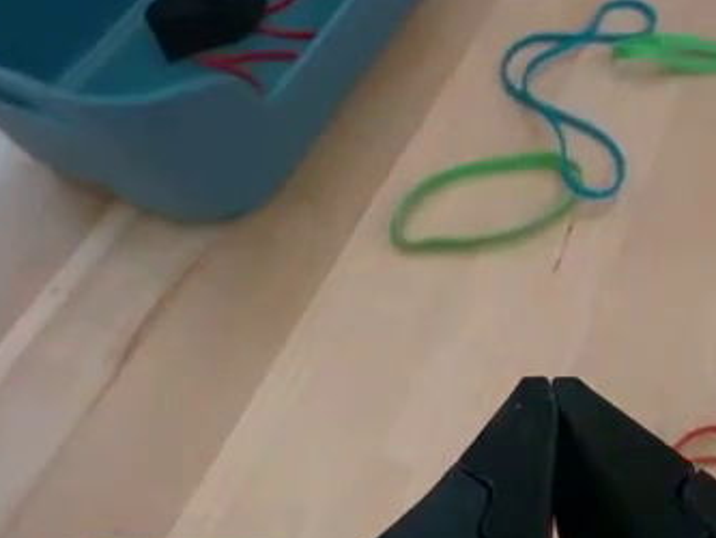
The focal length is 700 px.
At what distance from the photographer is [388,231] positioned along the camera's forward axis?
264 mm

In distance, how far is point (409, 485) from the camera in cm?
21.2

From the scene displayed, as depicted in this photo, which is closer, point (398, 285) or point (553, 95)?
point (398, 285)

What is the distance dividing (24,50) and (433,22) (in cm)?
17.1

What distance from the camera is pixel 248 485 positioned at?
0.221 m

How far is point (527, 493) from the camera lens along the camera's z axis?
0.066 metres

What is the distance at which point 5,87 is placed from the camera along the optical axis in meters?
0.225

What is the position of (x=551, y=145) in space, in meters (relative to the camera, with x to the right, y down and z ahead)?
(0.078, -0.050, 0.274)

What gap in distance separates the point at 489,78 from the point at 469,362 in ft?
0.443

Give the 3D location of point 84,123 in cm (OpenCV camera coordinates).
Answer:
(-7.9, -4.3, 22.1)

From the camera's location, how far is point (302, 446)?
22.5 cm

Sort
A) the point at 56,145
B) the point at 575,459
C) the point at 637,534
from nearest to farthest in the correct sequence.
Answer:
the point at 637,534 < the point at 575,459 < the point at 56,145

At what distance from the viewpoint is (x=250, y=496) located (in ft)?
0.718

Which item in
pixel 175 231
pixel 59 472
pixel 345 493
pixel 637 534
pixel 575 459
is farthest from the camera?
pixel 175 231

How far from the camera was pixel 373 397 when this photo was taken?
0.230 metres

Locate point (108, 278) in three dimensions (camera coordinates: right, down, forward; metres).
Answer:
(-0.090, 0.004, 0.272)

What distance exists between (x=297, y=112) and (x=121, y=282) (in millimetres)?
90

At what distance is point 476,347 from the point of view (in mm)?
233

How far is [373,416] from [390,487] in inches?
0.95

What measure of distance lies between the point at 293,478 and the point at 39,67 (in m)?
0.207

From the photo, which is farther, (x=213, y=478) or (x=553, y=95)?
(x=553, y=95)

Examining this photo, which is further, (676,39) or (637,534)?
(676,39)

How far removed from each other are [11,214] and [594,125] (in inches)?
9.26
